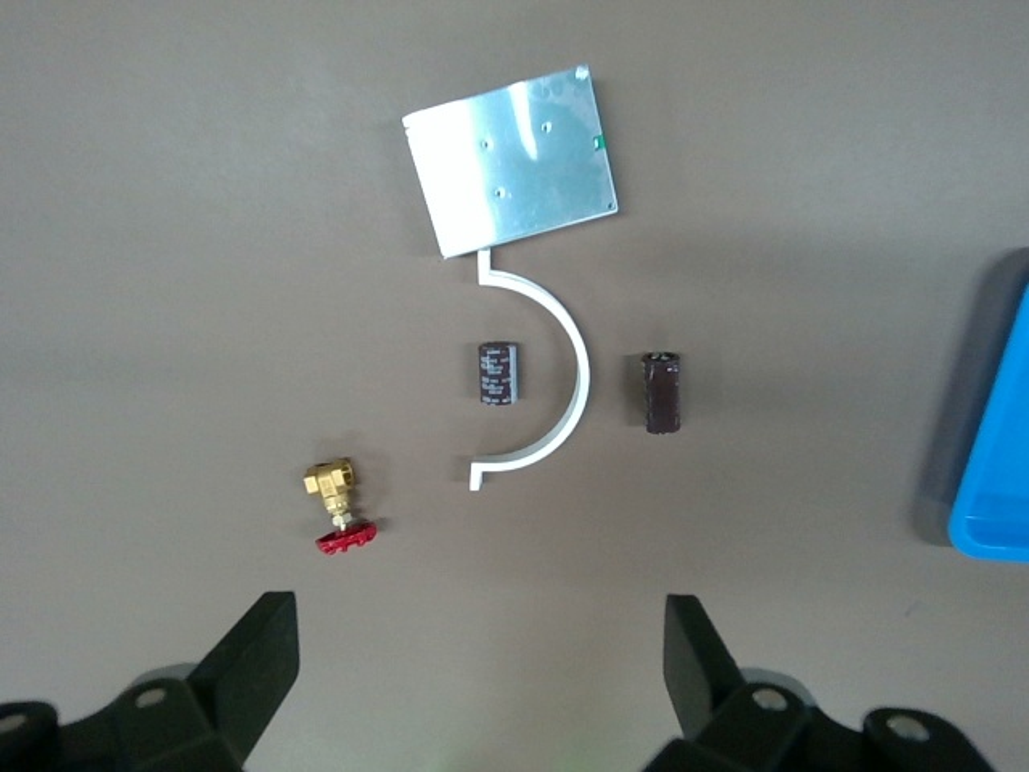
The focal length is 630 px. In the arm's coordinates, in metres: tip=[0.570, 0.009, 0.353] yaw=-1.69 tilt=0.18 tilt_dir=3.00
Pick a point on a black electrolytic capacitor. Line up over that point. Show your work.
Black electrolytic capacitor: at (497, 372)
Spot straight below the gripper: (507, 359)
Offset right in the image ~ -0.009 m
Offset up in the image ~ -0.010 m
Image right, in the arm's axes = (cos(yaw), sin(yaw)) = (cos(-1.69), sin(-1.69)) = (-0.119, -0.993)
Image up, in the arm's axes = (-sin(yaw), cos(yaw)) = (0.993, -0.119)
Move = offset right * image right + offset up * image up = -0.009 * (-0.119, -0.993) + (-0.010) * (0.993, -0.119) = (-0.009, 0.010) m
Target = tip + move = (0.570, 0.009) + (-0.009, 0.010) = (0.561, 0.019) m
Length of the move = sqrt((-0.009)**2 + 0.010**2) = 0.013 m
Lined up before moving (within 0.02 m)? 0.013 < 0.02, so yes
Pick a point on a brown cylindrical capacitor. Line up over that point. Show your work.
Brown cylindrical capacitor: at (660, 393)
Spot straight below the gripper: (507, 359)
Offset right in the image ~ 0.119 m
Offset up in the image ~ -0.029 m
Image right, in the arm's axes = (cos(yaw), sin(yaw)) = (cos(-1.69), sin(-1.69)) = (-0.119, -0.993)
Image up, in the arm's axes = (-sin(yaw), cos(yaw)) = (0.993, -0.119)
Move = offset right * image right + offset up * image up = 0.119 * (-0.119, -0.993) + (-0.029) * (0.993, -0.119) = (-0.043, -0.115) m
Target = tip + move = (0.570, 0.009) + (-0.043, -0.115) = (0.527, -0.106) m
Length of the move = sqrt((-0.043)**2 + (-0.115)**2) = 0.123 m
Lined up before moving (within 0.02 m)? 0.123 >= 0.02, so no
